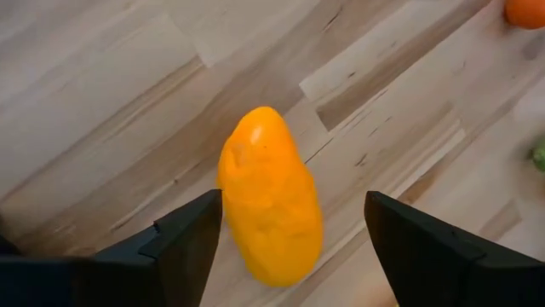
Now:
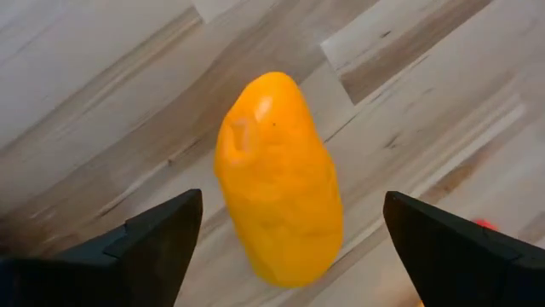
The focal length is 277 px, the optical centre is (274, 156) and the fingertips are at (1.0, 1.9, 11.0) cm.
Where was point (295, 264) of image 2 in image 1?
[285, 261]
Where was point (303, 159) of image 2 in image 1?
[289, 173]
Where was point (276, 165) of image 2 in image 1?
[267, 178]
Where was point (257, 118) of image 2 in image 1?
[252, 142]
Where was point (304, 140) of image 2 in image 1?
[289, 158]
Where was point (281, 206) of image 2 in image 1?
[272, 212]
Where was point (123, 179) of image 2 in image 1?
[136, 197]
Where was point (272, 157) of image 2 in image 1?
[264, 172]
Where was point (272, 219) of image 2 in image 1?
[266, 222]
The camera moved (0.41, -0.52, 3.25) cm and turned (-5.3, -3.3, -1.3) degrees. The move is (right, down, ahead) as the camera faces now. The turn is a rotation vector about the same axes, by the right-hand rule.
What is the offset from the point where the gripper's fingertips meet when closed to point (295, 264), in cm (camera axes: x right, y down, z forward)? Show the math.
Match in image 1: (285, 261)
Lens distortion: small
With the camera's turn undone = (285, 261) rotated by (5.3, 3.3, 1.3) degrees = (298, 233)
Shift in y = 233 - 264 = -31 px
Pixels from centre = 233 - 156 = 77 px
Depth = (focal length * move down - pixels from centre * move ahead) / shift = (277 * (-0.52) - 77 * 3.25) / (-31) = (-144.04 - 250.25) / (-31) = -394.29 / (-31) = 12.7 cm
Right of the camera = (x - centre x) * depth / focal length = (295 - 274) * 12.7 / 277 = 1.0 cm
Down from the camera = (y - centre y) * depth / focal length = (264 - 156) * 12.7 / 277 = 5.0 cm
Offset = (right, down, depth) - fingertips = (1.0, 5.0, 12.7) - (1.0, 1.9, 11.0) = (0.0, 3.1, 1.7) cm
Between the fingers? no
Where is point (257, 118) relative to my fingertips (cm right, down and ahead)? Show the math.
Match in image 1: (252, 142)
Lens distortion: small
With the camera's turn undone = (252, 142) rotated by (5.3, 3.3, 1.3) degrees = (268, 116)
Shift in x = 268 - 257 = 11 px
Pixels from centre = 268 - 274 = -6 px
Depth = (focal length * move right - pixels from centre * move ahead) / shift = (277 * 0.41 - (-6) * 3.25) / 11 = (113.57 - (-19.5)) / 11 = 133.07 / 11 = 12.1 cm
Right of the camera = (x - centre x) * depth / focal length = (257 - 274) * 12.1 / 277 = -0.7 cm
Down from the camera = (y - centre y) * depth / focal length = (118 - 156) * 12.1 / 277 = -1.7 cm
Offset = (right, down, depth) - fingertips = (-0.7, -1.7, 12.1) - (1.0, 1.9, 11.0) = (-1.7, -3.6, 1.1) cm
Between the fingers? no
